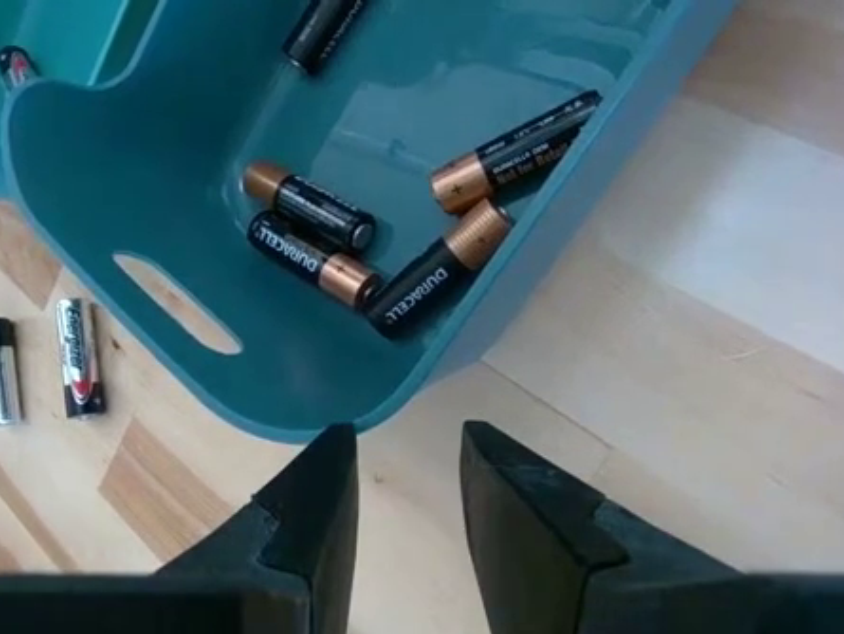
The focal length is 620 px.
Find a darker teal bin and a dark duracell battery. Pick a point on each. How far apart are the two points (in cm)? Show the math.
Darker teal bin: pixel (448, 69), depth ≈ 18.7 cm
Dark duracell battery: pixel (524, 152), depth ≈ 16.6 cm
Difference in the image plane ≈ 3.6 cm
Depth difference = 18.7 − 16.6 = 2.1 cm
Distance = √(difference in the image plane² + depth difference²) = √(3.6² + 2.1²) = 4.2 cm
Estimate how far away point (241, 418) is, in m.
0.132
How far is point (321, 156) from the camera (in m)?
0.207
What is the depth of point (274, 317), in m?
0.194
